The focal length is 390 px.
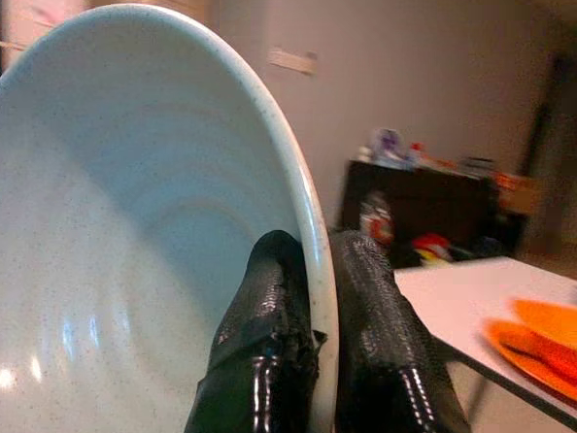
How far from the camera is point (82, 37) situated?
10.1 centimetres

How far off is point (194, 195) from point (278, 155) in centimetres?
6.7

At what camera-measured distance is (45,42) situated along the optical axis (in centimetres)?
10.4

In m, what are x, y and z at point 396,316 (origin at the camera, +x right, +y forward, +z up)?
(0.017, 0.062, -0.016)

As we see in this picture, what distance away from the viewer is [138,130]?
0.420 ft

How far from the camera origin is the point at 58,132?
0.130m

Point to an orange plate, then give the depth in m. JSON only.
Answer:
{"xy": [519, 361], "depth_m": 0.535}

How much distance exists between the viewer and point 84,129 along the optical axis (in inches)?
5.13

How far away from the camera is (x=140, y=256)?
139 mm

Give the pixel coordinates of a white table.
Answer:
(461, 293)

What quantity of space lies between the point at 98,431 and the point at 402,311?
11.6 cm

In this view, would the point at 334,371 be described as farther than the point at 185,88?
No

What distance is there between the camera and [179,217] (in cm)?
13.3

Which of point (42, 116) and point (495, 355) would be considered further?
point (495, 355)

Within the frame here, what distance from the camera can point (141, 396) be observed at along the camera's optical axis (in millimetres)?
128

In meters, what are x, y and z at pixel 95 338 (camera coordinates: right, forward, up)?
(-0.068, 0.138, -0.043)

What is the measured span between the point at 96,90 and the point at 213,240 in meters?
0.058

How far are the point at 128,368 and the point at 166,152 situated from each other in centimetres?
7.4
